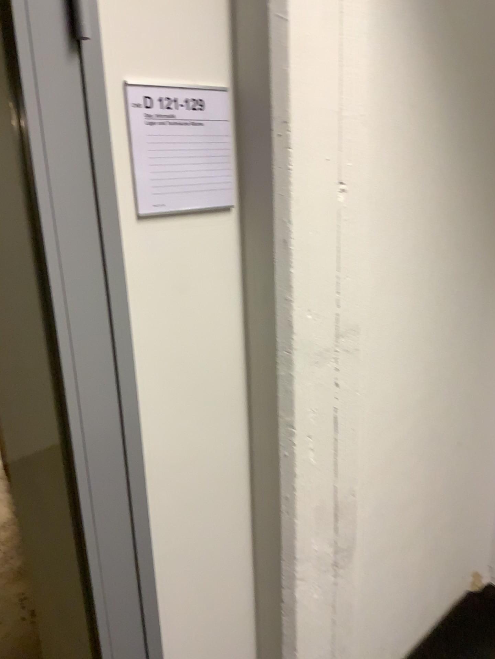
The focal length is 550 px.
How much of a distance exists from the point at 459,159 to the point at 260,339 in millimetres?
784

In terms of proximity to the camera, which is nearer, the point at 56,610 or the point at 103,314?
the point at 103,314

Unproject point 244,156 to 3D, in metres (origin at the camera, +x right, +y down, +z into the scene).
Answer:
(0.00, -0.33, 1.04)

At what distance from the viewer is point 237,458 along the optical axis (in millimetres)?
1249

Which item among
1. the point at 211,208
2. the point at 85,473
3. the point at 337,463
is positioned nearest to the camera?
the point at 85,473

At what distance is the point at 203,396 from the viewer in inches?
45.0

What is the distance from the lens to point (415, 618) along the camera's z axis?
1845mm

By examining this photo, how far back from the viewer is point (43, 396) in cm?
138

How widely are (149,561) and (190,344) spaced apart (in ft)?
1.48

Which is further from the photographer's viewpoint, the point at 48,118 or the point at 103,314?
the point at 103,314

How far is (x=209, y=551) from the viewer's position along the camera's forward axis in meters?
1.25

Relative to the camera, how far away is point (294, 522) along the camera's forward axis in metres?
1.24

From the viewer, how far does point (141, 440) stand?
3.44ft

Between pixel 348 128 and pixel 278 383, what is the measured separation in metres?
0.54

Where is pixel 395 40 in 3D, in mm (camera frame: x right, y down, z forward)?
(316, -620, 1169)

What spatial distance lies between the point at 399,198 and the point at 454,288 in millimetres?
399

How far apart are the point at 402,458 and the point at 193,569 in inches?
26.7

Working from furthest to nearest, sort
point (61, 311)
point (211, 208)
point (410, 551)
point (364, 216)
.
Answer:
point (410, 551), point (364, 216), point (211, 208), point (61, 311)

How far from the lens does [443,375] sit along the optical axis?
1641 mm

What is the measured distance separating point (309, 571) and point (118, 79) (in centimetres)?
114

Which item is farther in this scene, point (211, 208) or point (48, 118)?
point (211, 208)

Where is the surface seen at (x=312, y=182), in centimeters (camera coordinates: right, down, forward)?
(13, -29, 106)

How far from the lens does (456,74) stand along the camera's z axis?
53.8 inches
